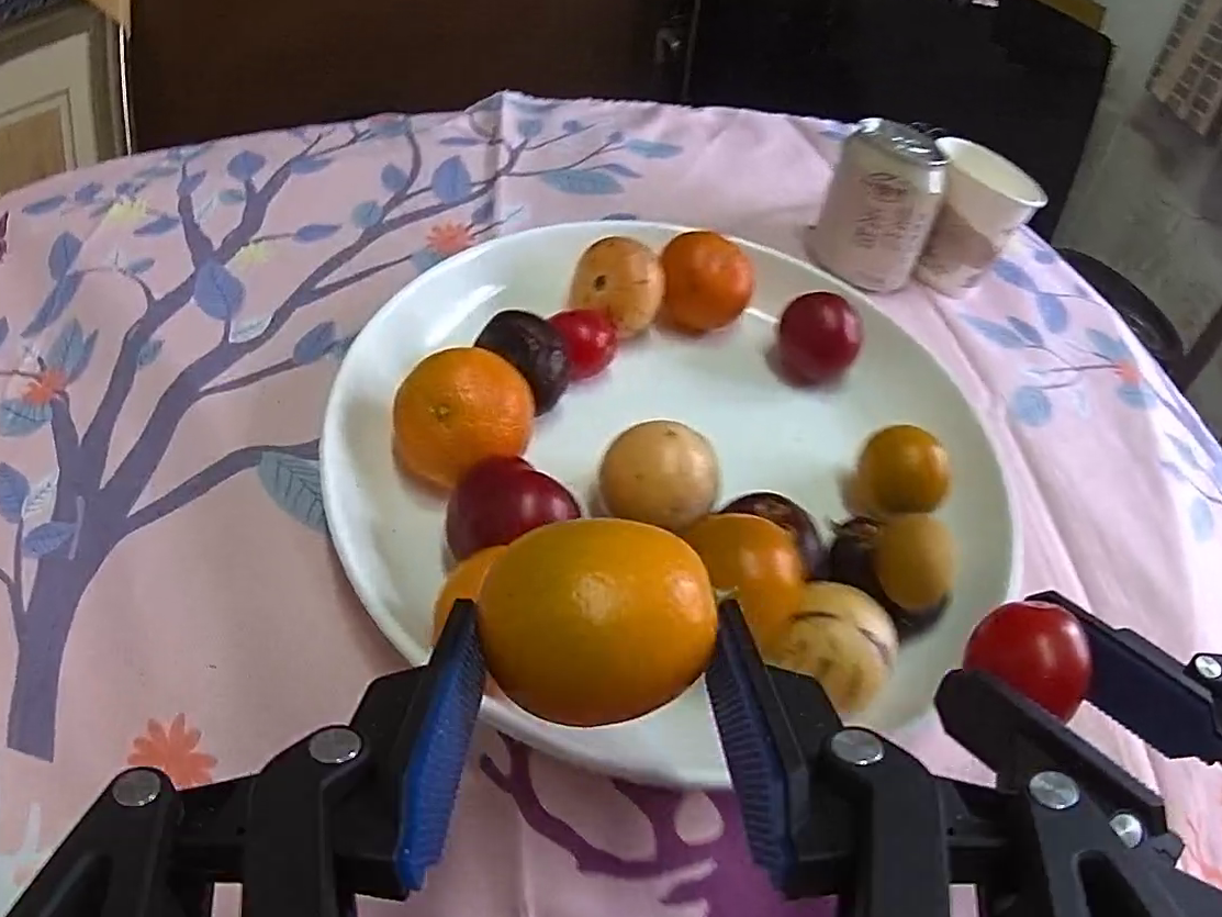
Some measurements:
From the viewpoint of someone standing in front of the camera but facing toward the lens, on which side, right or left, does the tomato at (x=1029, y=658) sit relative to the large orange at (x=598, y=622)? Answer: Left.
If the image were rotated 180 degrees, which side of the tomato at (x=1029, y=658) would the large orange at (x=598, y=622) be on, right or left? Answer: Right.
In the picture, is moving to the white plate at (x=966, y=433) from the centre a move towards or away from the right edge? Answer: Towards.
